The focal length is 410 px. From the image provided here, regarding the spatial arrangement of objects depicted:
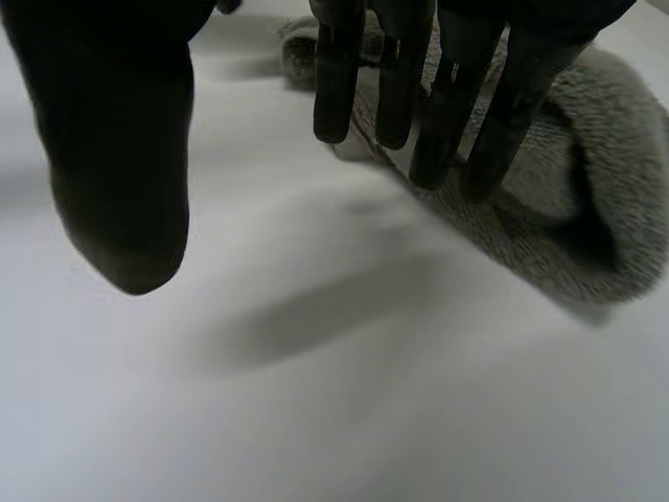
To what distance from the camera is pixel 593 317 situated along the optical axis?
0.840ft

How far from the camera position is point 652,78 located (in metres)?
0.483

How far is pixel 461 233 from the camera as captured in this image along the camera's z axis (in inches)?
10.85
